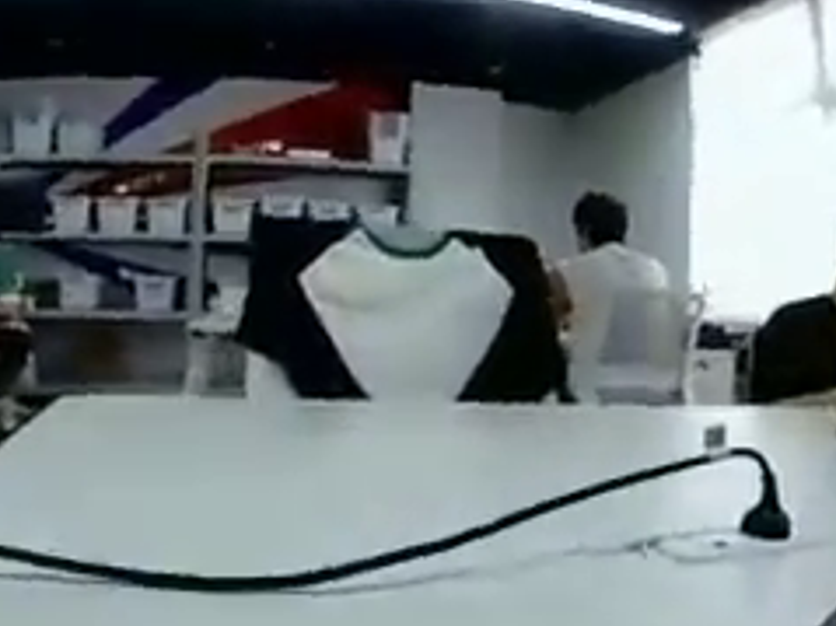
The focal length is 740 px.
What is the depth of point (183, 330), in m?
4.987
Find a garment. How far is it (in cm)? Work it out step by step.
Location: (362, 319)
Endpoints: (247, 305), (554, 327)
Apparent span = √((554 - 247)² + (327 - 305)²) = 308 px
Real span ≈ 45.8 cm
Depth = focal length × real span / apparent span = 740 × 45.8 / 308 = 110.0 cm
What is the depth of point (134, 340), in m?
5.012
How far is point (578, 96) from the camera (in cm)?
517.3
